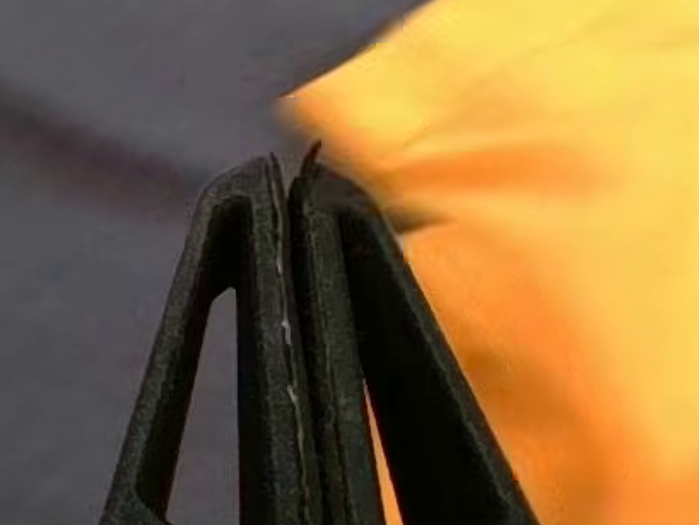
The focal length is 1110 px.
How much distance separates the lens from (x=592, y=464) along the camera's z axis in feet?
0.55

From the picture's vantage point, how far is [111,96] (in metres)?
0.20

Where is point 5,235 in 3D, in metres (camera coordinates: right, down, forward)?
(-0.060, -0.005, 0.190)

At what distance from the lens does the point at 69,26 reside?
206mm

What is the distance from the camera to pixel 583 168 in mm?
187

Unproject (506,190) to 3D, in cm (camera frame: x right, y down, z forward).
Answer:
(2.5, -1.2, 18.5)

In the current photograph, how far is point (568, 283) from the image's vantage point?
0.18 meters

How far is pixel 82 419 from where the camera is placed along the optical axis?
0.18 m

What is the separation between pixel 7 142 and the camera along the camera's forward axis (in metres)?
0.20

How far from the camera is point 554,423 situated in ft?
0.56

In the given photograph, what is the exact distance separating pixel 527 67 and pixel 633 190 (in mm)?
30

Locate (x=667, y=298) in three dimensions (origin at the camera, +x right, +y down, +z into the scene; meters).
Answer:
(0.048, 0.005, 0.179)

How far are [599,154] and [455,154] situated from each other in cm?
2.3

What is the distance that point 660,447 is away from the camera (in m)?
0.17

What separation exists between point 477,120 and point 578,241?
0.03 meters
